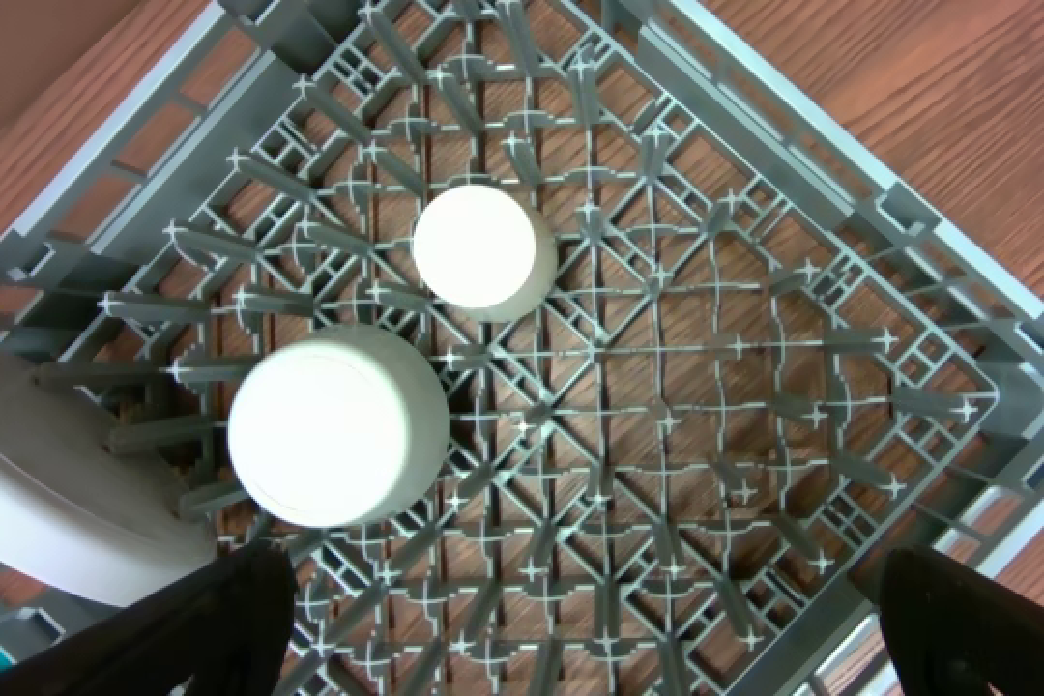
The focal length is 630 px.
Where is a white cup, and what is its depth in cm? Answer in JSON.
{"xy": [341, 412], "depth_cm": 32.8}
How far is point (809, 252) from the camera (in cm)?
39.9
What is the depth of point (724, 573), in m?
0.393
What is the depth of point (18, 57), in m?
0.409
